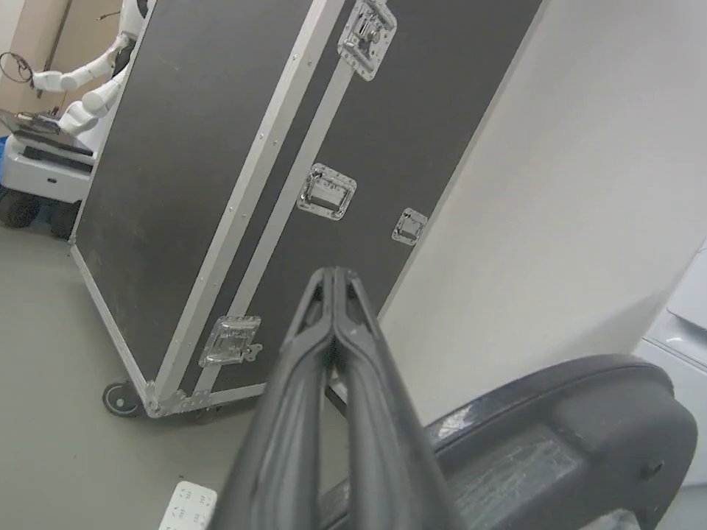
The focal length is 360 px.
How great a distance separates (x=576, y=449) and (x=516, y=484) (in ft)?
0.10

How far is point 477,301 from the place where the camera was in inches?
42.45

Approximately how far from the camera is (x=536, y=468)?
14.6 cm

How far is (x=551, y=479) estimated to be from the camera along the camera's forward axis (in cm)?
14.5

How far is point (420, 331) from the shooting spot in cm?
118.1

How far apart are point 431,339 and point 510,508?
104.4 cm

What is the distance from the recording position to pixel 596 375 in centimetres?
17.2

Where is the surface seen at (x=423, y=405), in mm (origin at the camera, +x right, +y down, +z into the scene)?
(220, 447, 1146)

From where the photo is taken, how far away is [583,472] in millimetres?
149

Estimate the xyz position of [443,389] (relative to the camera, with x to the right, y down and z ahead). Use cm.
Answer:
(28.0, 39.1, 113.4)

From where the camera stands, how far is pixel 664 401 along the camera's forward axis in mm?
188

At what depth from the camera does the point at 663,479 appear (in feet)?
0.73

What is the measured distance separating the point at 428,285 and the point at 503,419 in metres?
1.03

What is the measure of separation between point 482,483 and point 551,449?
0.03 m

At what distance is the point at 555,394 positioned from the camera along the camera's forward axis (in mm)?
160

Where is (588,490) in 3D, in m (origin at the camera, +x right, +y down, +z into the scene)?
(0.104, 0.100, 0.160)
